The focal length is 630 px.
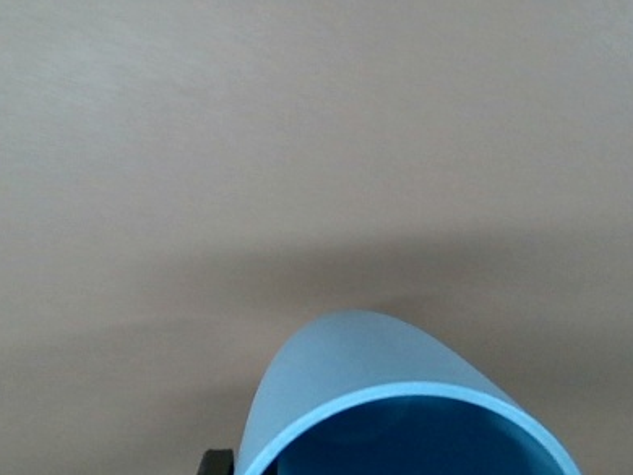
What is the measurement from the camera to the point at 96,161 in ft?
0.920

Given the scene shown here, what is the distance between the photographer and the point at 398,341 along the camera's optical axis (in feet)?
0.608

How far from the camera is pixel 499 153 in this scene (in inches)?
11.81

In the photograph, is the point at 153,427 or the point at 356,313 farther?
the point at 153,427

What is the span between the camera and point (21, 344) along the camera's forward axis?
0.950ft

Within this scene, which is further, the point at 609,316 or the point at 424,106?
the point at 609,316

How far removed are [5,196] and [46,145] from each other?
1.21 inches

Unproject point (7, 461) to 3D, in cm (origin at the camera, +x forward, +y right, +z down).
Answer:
(29.7, -15.3, 11.1)

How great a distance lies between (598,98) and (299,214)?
14.9cm

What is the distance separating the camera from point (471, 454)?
0.650 ft

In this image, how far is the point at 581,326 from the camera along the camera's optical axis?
317 mm

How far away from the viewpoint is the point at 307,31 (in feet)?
0.925

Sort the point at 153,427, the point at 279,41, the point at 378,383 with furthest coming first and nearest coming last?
the point at 153,427, the point at 279,41, the point at 378,383

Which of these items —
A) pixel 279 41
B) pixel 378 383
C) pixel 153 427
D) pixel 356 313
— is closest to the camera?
pixel 378 383

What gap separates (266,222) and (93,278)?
8.5 cm

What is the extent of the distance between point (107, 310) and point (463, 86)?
0.640 feet

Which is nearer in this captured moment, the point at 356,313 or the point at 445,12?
the point at 356,313

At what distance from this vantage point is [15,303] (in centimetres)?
28.6

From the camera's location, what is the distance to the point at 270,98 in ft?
0.934

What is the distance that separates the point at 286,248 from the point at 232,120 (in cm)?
6.4

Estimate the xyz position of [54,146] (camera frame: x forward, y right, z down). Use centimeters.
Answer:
(27.8, -11.9, -4.1)

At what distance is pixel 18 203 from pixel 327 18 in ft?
0.534

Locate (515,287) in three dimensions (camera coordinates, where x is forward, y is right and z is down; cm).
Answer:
(31.1, 9.6, 2.5)
